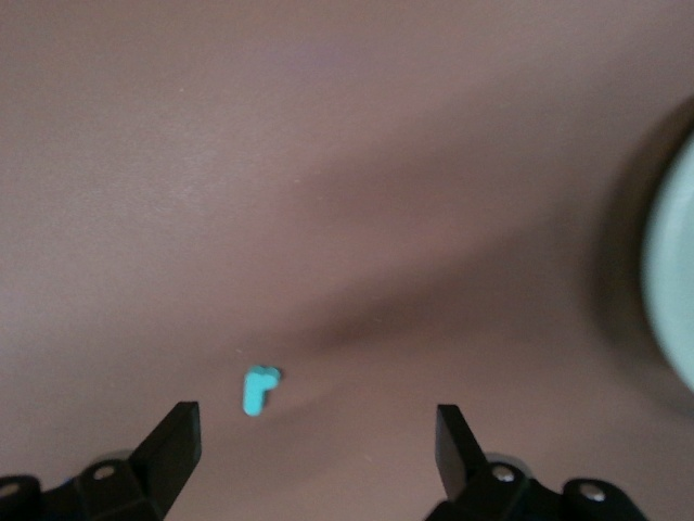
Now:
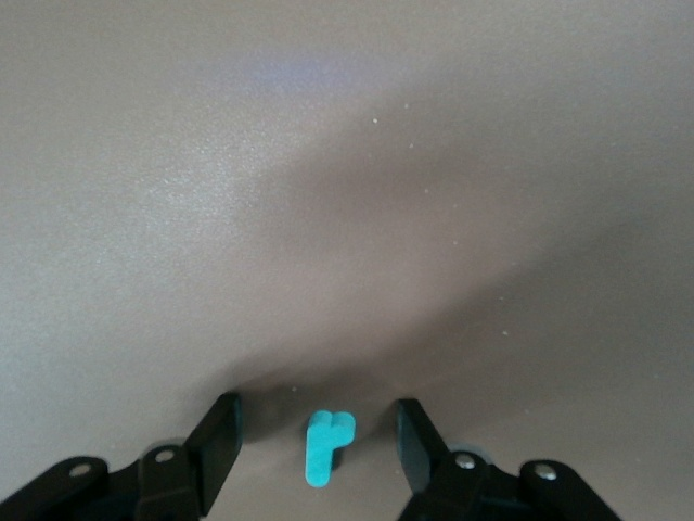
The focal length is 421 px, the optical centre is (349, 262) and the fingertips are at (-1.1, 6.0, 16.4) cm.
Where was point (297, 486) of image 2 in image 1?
[238, 415]
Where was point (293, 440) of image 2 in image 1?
[235, 383]
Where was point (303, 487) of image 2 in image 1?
[242, 415]
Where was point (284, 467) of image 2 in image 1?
[229, 401]
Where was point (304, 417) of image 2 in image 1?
[244, 369]
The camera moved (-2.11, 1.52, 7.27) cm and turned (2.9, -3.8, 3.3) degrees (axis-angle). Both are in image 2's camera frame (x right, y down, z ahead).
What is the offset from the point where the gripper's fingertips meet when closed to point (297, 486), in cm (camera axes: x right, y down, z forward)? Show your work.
Match in image 1: (238, 415)
Lens distortion: small
Corrected for the turn = (238, 415) rotated by (-2.9, 3.8, -3.3) degrees = (275, 443)
Parallax in y = 443 - 486 = -43 px
Pixels from centre = 443 - 262 = 181 px
Depth = (focal length · move down - pixels from centre · move ahead) / parallax = (421 · 1.52 - 181 · 7.27) / (-43) = (639.92 - 1315.87) / (-43) = -675.95 / (-43) = 15.7 cm
Right of the camera = (x - centre x) · depth / focal length = (297 - 349) · 15.7 / 421 = -1.9 cm
Down from the camera = (y - centre y) · depth / focal length = (486 - 262) · 15.7 / 421 = 8.4 cm
Offset = (right, down, depth) - fingertips = (-1.9, 8.4, 15.7) - (-1.1, 6.0, 16.4) = (-0.8, 2.4, -0.7) cm
Between the fingers? no
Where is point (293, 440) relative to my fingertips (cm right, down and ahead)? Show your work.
Match in image 1: (235, 383)
Lens distortion: small
Corrected for the turn = (235, 383) rotated by (-2.9, 3.8, -3.3) degrees = (271, 410)
Parallax in y = 410 - 440 = -30 px
Pixels from centre = 410 - 262 = 148 px
Depth = (focal length · move down - pixels from centre · move ahead) / parallax = (421 · 1.52 - 148 · 7.27) / (-30) = (639.92 - 1075.96) / (-30) = -436.04 / (-30) = 14.5 cm
Right of the camera = (x - centre x) · depth / focal length = (293 - 349) · 14.5 / 421 = -1.9 cm
Down from the camera = (y - centre y) · depth / focal length = (440 - 262) · 14.5 / 421 = 6.1 cm
Offset = (right, down, depth) - fingertips = (-1.9, 6.1, 14.5) - (-1.1, 6.0, 16.4) = (-0.8, 0.1, -1.9) cm
Between the fingers? yes
